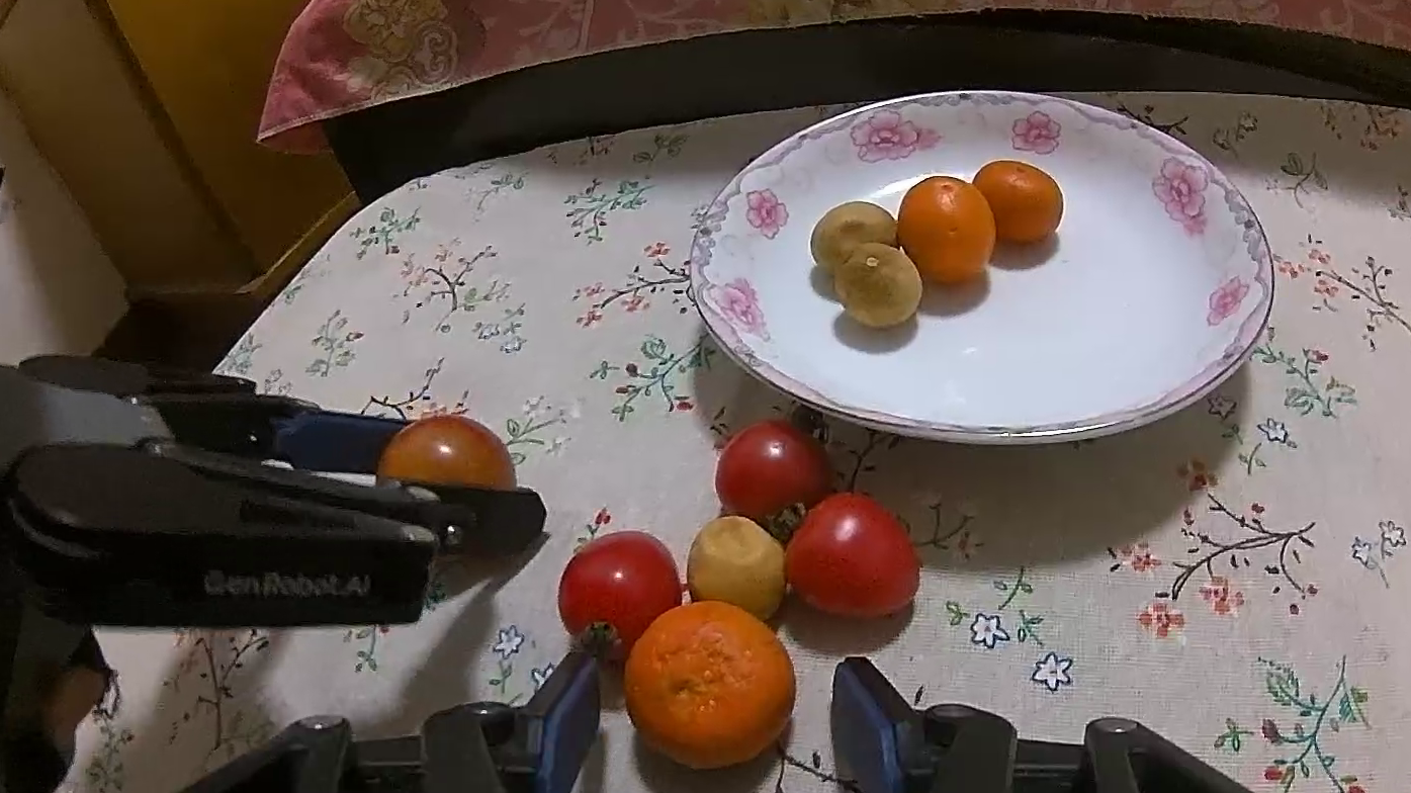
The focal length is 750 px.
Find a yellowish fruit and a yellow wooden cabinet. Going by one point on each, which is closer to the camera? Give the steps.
Yellowish fruit: pixel (737, 565), depth ~ 17.2 cm
Yellow wooden cabinet: pixel (171, 50), depth ~ 51.4 cm
Comparison: 17.2 < 51.4
Closer to the camera: yellowish fruit
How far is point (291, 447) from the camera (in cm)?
19.1
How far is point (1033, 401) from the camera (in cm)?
19.5
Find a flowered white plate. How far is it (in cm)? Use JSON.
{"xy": [1010, 373], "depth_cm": 20.3}
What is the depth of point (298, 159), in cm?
70.2
